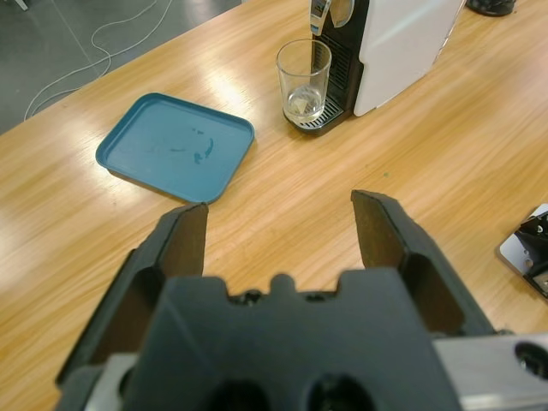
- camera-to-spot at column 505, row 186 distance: 36 cm.
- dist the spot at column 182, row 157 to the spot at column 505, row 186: 49 cm.
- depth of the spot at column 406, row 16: 30 cm.
